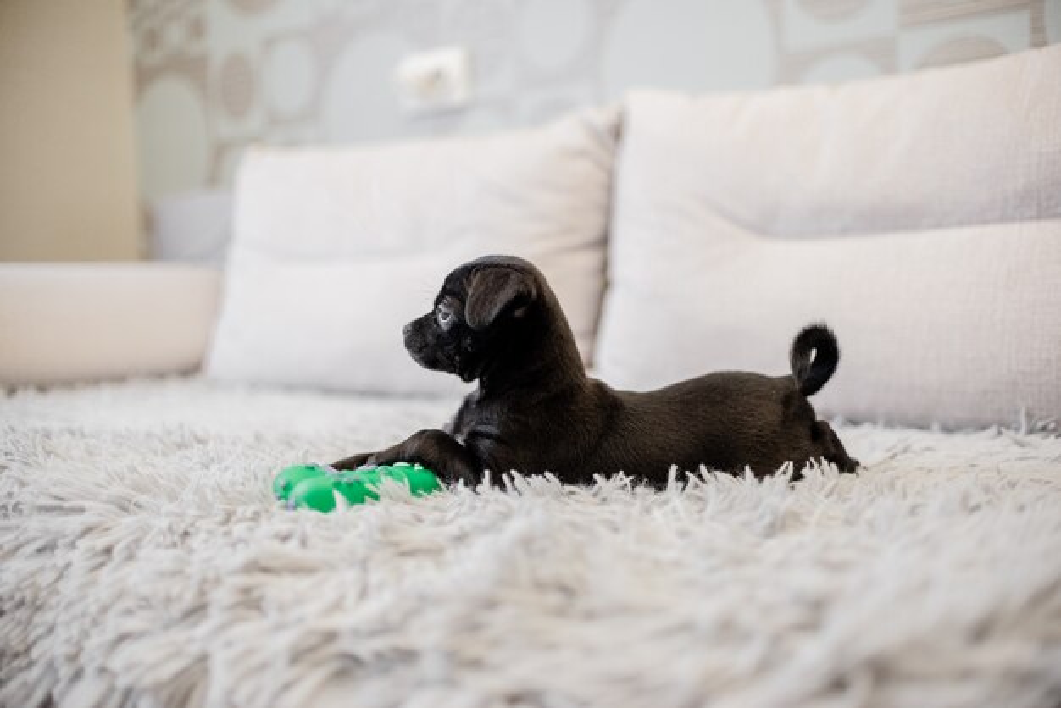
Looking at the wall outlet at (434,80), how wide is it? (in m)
0.13 metres
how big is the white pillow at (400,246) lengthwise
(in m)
0.60 metres
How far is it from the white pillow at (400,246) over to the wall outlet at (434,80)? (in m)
0.49 metres
